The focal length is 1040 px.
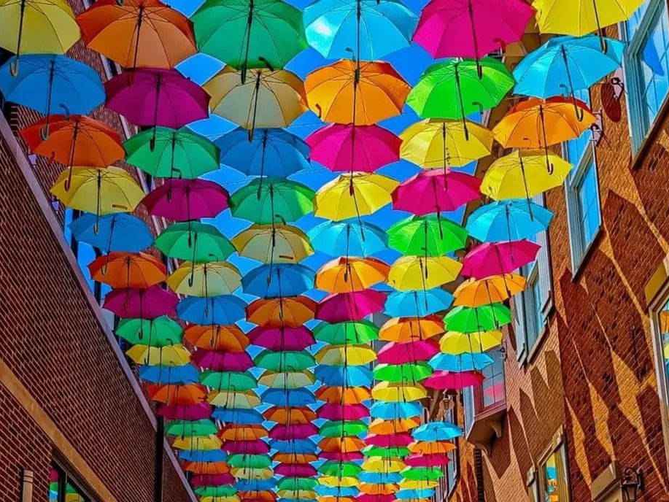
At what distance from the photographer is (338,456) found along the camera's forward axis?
2998 centimetres

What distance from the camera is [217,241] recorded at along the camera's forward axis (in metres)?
16.8

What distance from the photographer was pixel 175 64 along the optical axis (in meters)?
12.6

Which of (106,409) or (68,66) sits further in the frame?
(106,409)

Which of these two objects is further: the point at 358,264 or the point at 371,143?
the point at 358,264

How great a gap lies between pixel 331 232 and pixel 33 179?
4.80m

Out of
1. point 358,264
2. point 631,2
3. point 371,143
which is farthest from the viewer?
point 358,264

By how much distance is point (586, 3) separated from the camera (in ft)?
38.8

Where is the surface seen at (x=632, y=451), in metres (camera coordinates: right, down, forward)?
(3.98, 2.67, 13.90)

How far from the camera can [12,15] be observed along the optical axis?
11.7 meters

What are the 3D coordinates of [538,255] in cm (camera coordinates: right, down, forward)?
(393, 8, 2005)

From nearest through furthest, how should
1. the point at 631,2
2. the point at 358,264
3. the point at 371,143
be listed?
the point at 631,2, the point at 371,143, the point at 358,264

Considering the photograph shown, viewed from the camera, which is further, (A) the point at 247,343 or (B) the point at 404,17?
(A) the point at 247,343

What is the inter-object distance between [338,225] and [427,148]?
280cm

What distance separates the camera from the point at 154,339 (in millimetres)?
19792

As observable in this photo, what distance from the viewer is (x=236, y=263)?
30.5 metres

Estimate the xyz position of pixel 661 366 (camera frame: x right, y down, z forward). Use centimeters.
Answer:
(389, 138, 1239)

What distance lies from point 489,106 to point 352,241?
4168 millimetres

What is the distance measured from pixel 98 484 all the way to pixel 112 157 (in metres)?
7.50

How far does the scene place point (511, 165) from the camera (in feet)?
49.9

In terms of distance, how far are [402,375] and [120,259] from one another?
291 inches

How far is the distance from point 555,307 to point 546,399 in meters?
2.30

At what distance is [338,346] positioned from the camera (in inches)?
823
